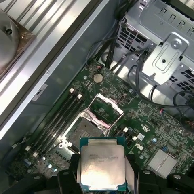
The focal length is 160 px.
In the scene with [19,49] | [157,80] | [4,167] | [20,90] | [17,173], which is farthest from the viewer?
[19,49]

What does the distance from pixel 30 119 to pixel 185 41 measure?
295 mm

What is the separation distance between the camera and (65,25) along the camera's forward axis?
37.8 centimetres

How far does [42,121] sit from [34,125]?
0.059ft

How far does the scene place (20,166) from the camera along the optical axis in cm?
32.9

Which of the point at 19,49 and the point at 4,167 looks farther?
the point at 19,49

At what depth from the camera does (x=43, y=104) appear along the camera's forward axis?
27.9 cm

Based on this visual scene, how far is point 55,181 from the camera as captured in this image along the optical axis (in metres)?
0.105

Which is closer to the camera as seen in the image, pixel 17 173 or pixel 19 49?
pixel 17 173

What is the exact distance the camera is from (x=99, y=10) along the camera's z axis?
20.2cm

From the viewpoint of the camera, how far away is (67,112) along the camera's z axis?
1.106 ft

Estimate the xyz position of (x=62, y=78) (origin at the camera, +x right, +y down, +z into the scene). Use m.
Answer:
(-0.061, -0.032, 0.283)

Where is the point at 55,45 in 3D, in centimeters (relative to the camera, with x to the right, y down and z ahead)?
(-5.1, -6.4, 19.7)

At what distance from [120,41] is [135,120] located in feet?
0.561

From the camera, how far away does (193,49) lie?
0.877 feet

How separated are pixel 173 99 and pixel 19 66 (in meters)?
0.350

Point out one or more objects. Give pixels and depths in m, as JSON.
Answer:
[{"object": "cpu cover", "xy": [106, 107], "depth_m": 0.340}]

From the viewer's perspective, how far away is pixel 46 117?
1.108 feet
